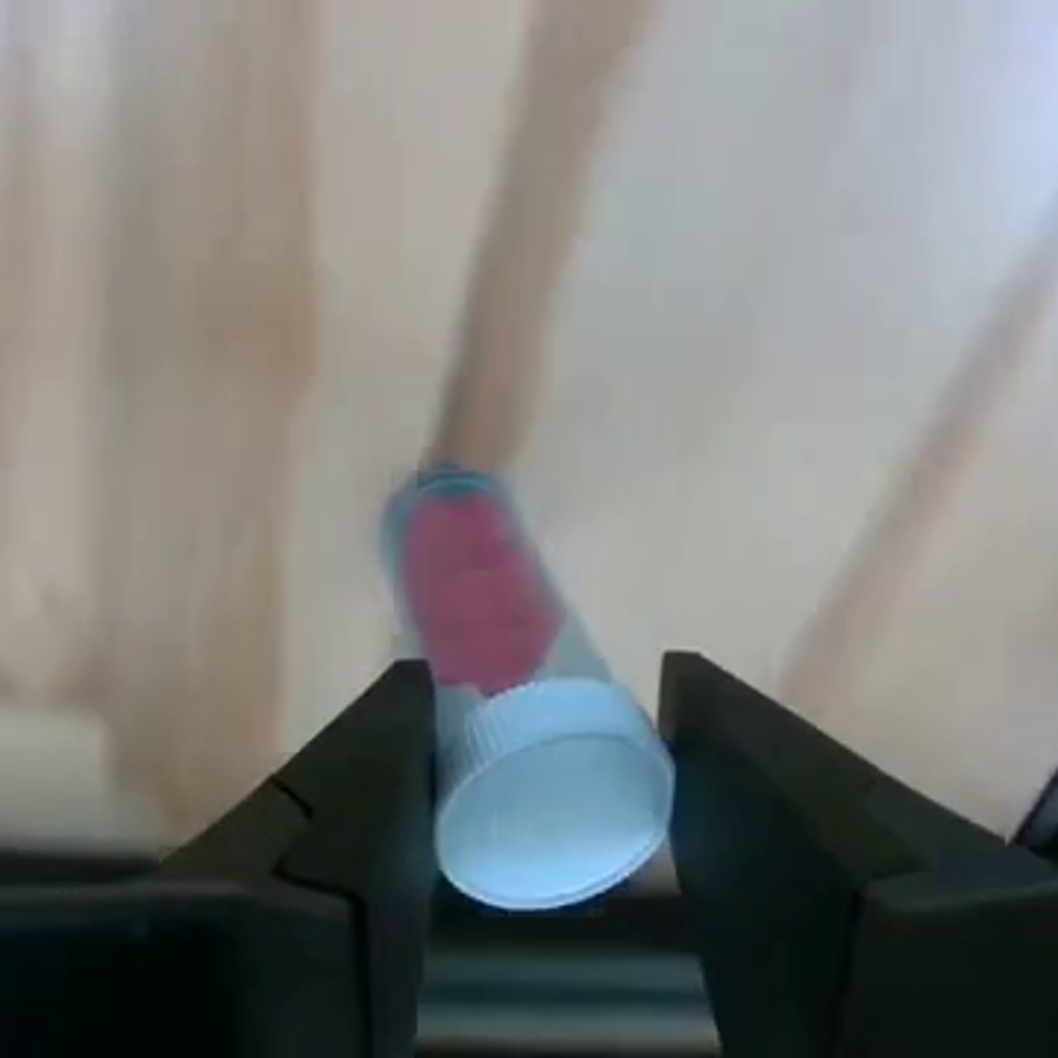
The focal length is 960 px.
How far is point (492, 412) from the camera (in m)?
0.140
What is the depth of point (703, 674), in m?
0.100
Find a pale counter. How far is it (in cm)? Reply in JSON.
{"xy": [30, 351], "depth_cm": 12.8}
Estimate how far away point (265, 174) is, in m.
0.121
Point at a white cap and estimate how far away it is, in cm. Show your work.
Position in the image: (501, 706)
Endpoints: (442, 794), (671, 794)
Size in the image = 671 - 442 = 229 px
Physical size ~ 2.3 cm
Distance from the camera = focal length * physical size / size in the image = 960 * 2.3 / 229 = 9.6 cm
